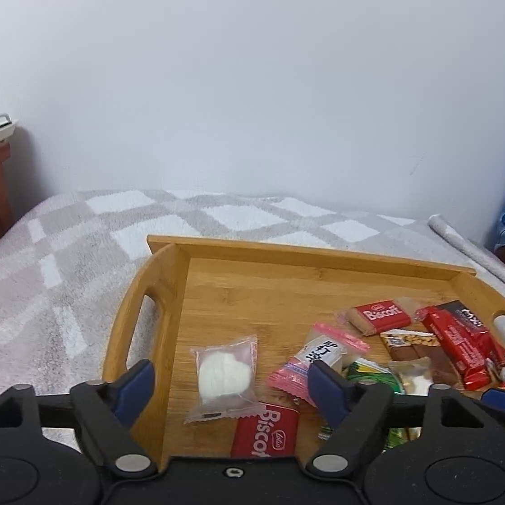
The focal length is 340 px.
How much is the width of the round white sweet?
(a) 51 mm
(b) 32 mm
Answer: (b) 32 mm
depth from camera for the wooden tray
(a) 285 mm
(b) 475 mm
Answer: (a) 285 mm
Please report the distance between the lens and the soft grey-and-white checked blanket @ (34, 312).
(a) 49 mm
(b) 85 mm
(c) 256 mm
(d) 147 mm
Answer: (c) 256 mm
